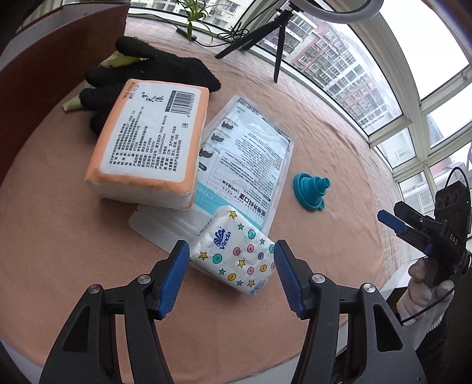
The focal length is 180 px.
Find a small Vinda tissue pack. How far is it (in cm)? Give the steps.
Pixel: (236, 258)
Edge pixels: (216, 278), (255, 228)
Size in pixels = √((255 − 216)² + (278 − 228)²) = 63 px
True size ≈ 5.3 cm
Depth = focal length × true size ÷ size in pixels = 180 × 5.3 ÷ 63 = 15.1 cm
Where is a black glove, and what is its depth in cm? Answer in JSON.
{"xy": [165, 68], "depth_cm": 17.5}
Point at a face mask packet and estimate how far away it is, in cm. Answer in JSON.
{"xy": [245, 159], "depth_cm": 20.1}
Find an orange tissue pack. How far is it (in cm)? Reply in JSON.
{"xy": [147, 148], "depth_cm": 11.3}
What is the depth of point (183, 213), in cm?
15.5
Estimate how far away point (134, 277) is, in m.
0.124
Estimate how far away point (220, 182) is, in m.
0.177
